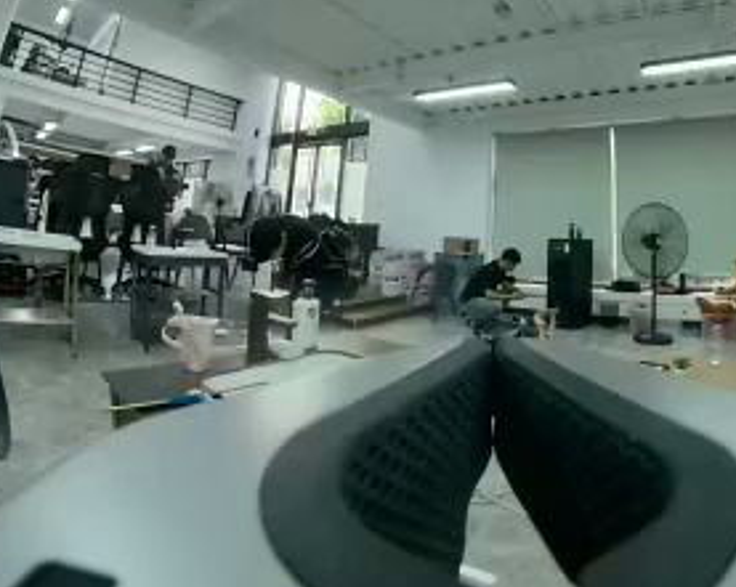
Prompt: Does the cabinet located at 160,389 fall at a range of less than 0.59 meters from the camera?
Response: nope

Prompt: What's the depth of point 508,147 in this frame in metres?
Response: ~5.31 meters

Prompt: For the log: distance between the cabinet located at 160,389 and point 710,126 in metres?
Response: ~5.67 meters

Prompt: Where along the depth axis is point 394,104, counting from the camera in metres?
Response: ~5.38 meters

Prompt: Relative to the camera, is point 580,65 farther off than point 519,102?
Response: nope

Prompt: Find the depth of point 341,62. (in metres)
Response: ~4.25 meters

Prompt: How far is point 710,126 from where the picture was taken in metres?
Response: ~3.50 meters

